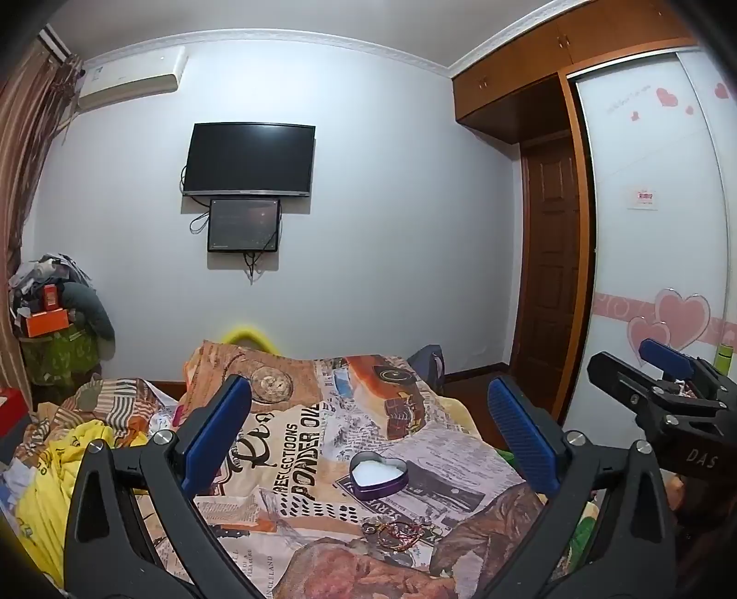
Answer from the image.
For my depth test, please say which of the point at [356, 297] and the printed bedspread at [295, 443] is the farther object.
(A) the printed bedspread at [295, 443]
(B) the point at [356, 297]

B

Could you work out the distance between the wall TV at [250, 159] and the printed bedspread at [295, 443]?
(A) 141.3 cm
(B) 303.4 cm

A

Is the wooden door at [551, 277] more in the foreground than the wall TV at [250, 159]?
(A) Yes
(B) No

B

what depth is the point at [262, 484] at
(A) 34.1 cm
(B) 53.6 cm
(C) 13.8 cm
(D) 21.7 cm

A

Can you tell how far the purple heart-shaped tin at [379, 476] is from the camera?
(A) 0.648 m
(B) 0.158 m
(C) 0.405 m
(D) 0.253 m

C

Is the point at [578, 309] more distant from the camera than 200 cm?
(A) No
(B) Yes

A

